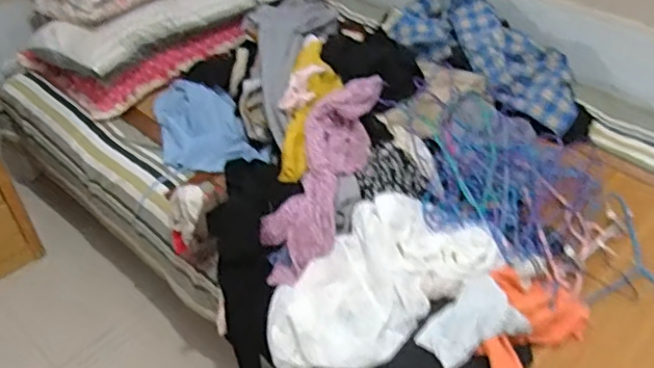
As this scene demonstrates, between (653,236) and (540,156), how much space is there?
324 mm

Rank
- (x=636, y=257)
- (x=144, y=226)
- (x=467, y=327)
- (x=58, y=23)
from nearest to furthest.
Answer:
(x=467, y=327), (x=636, y=257), (x=144, y=226), (x=58, y=23)

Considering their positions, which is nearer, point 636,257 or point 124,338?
point 636,257

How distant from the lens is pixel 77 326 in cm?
182.0

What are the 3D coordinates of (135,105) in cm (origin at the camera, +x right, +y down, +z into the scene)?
(-55.1, -22.6, 174.3)

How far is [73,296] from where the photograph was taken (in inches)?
72.60

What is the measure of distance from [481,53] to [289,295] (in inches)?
38.77

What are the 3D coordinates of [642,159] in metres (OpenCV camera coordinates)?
(0.854, -0.066, 1.659)

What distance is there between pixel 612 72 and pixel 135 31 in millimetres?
1510

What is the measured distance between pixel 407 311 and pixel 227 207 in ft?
1.534

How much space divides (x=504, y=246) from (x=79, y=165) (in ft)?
3.757

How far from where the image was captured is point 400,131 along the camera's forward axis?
152.2 centimetres

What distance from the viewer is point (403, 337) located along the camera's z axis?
3.924 ft

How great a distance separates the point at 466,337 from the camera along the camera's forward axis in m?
1.120

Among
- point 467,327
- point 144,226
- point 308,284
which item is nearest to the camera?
point 467,327

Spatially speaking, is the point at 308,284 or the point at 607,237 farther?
the point at 607,237

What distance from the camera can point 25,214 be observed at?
184.5cm

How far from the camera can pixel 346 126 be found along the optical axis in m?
1.456

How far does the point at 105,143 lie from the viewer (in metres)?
1.706

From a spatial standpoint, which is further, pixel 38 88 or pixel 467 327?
pixel 38 88

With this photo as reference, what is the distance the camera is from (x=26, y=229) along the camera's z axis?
6.116 ft

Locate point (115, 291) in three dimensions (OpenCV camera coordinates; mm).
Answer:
(-641, 327, 1837)

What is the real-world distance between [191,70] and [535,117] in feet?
3.290
